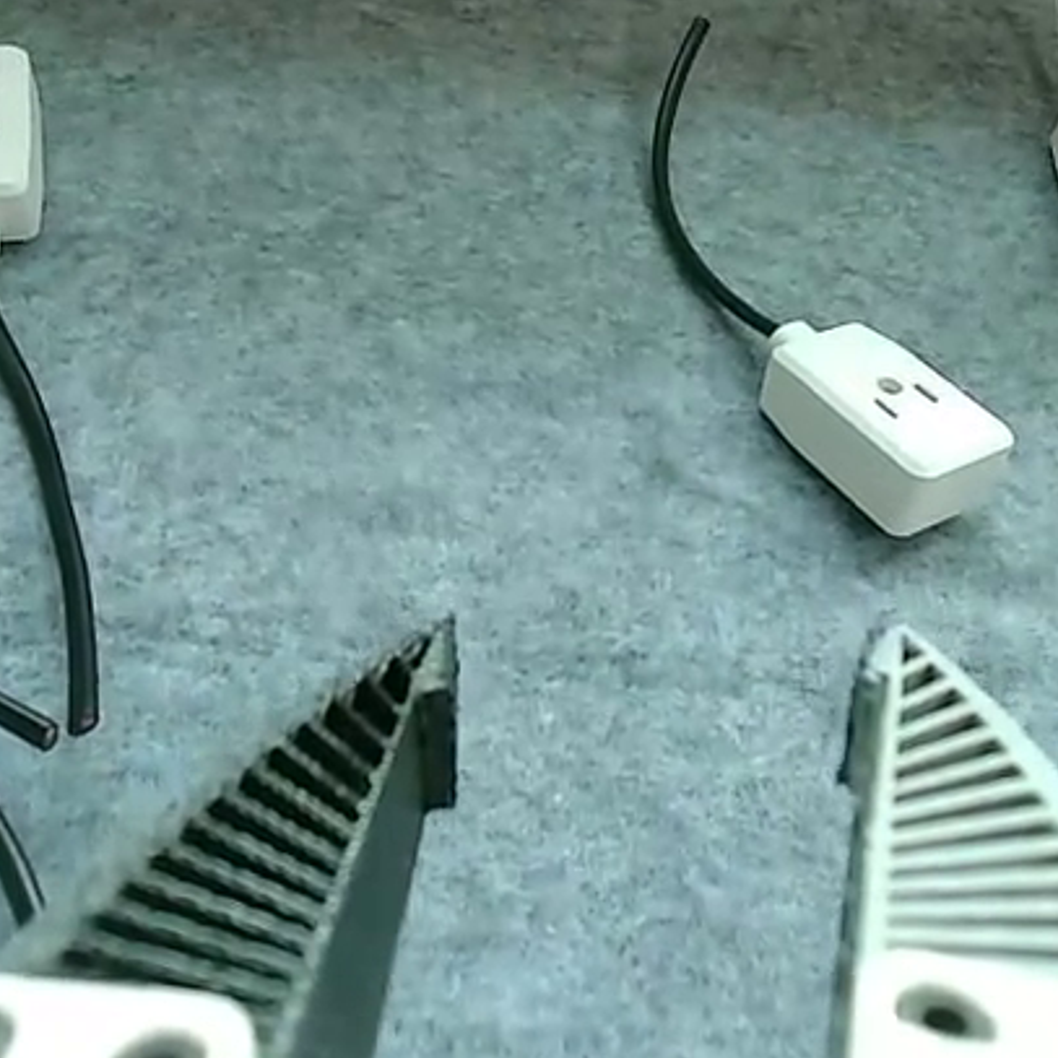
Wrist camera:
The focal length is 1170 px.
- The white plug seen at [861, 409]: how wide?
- 34 millimetres
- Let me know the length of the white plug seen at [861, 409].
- 55 millimetres
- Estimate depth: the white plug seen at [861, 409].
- 245 millimetres
